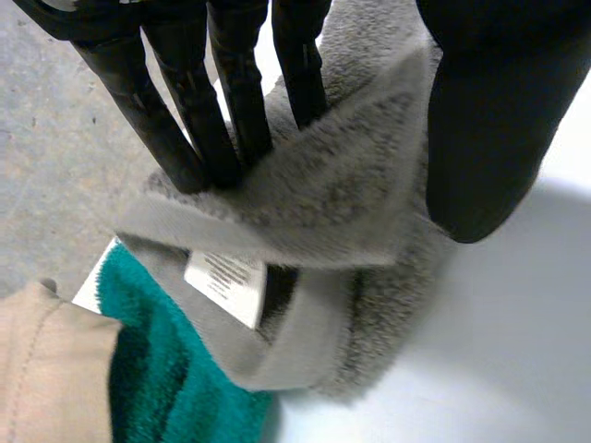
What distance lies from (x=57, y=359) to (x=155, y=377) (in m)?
0.040

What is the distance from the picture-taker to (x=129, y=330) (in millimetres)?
179

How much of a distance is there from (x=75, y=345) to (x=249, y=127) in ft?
0.380

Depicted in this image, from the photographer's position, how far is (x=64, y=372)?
0.462 ft

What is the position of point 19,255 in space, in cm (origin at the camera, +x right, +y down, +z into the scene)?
(-37.0, 4.1, 48.1)

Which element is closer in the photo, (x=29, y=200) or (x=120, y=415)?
(x=120, y=415)

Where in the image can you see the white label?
(226, 281)

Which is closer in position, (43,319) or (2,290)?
(43,319)

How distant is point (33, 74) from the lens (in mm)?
435

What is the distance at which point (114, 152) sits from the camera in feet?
1.648

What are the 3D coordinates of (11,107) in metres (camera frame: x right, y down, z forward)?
(-0.343, -0.141, 0.433)

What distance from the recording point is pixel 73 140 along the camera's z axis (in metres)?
0.474

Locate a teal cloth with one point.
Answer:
(175, 369)

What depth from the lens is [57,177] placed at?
477mm

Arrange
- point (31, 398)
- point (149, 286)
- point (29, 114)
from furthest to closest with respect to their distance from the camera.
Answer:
1. point (29, 114)
2. point (149, 286)
3. point (31, 398)

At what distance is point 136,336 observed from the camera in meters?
0.176

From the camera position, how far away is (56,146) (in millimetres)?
467

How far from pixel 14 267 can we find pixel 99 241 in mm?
106

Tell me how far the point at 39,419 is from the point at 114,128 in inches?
17.46
